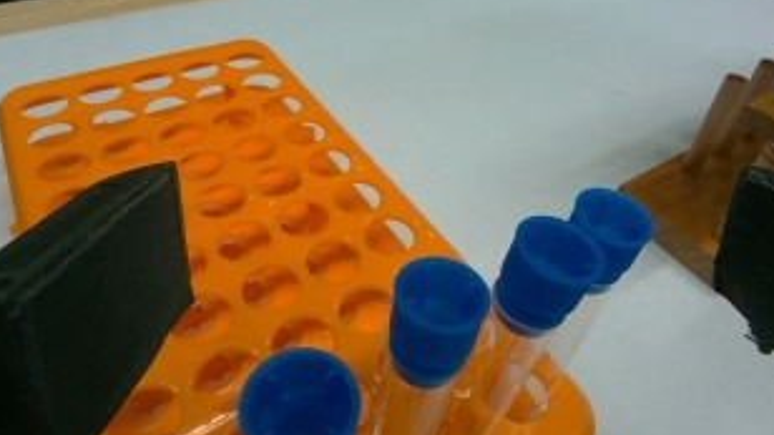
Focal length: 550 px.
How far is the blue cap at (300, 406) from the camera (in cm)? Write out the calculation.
Physical size ≈ 1.6 cm
Endpoints: (239, 406), (358, 406)
Size in the image = 358 - 239 = 119 px
Depth = focal length * physical size / size in the image = 550 * 1.6 / 119 = 7.4 cm
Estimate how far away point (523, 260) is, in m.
0.094
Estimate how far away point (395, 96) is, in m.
0.348
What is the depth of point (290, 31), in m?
0.400
